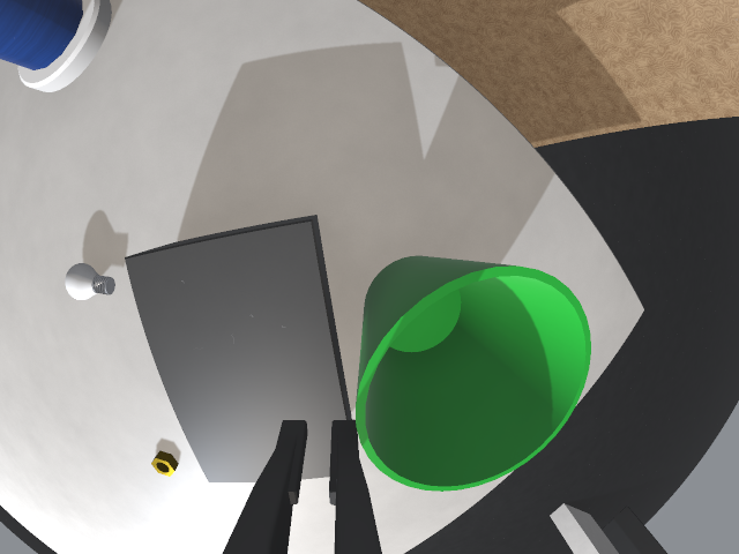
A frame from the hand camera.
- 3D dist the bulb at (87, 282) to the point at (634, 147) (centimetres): 167.4
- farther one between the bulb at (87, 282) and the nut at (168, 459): nut
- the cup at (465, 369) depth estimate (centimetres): 17.5
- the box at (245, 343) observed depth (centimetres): 13.4
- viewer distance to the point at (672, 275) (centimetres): 119.7
